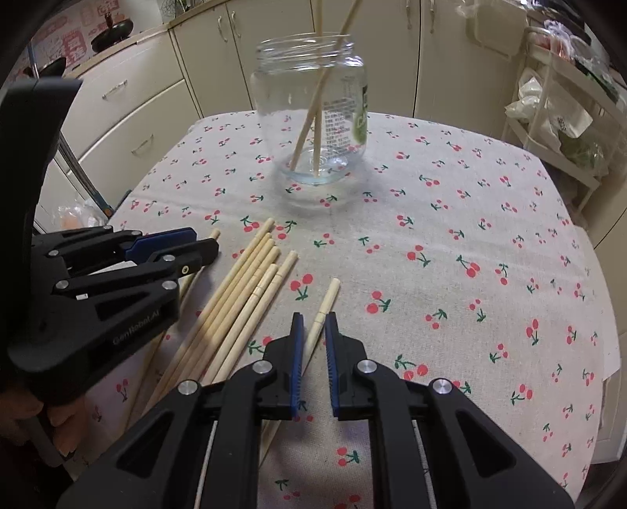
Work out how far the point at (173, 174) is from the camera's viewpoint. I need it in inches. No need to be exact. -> Close to 9 in.
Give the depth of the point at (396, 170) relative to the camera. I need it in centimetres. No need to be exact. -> That's 19 cm.
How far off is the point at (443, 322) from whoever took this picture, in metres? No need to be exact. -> Approximately 0.12 m.
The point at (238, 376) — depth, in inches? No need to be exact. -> The camera is 3 in from the point at (238, 376).
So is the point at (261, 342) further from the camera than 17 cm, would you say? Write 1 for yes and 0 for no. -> 0
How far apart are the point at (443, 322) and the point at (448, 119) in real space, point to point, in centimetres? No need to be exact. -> I'd say 90 cm.
